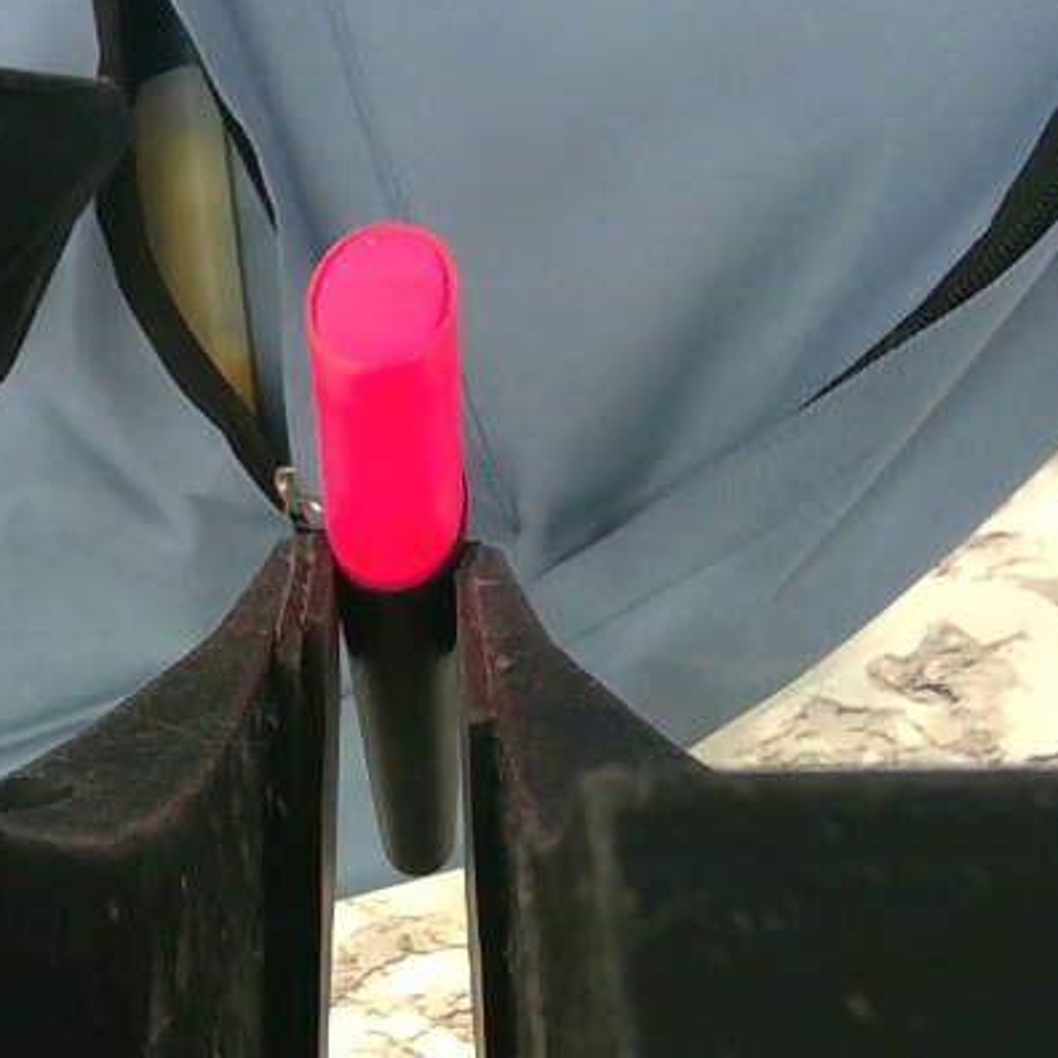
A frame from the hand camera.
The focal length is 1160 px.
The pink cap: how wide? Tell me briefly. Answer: roughly 1.5 cm
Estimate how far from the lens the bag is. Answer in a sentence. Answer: That's 25.7 cm.
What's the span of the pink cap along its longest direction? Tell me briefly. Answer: Around 4.1 cm, longest side.
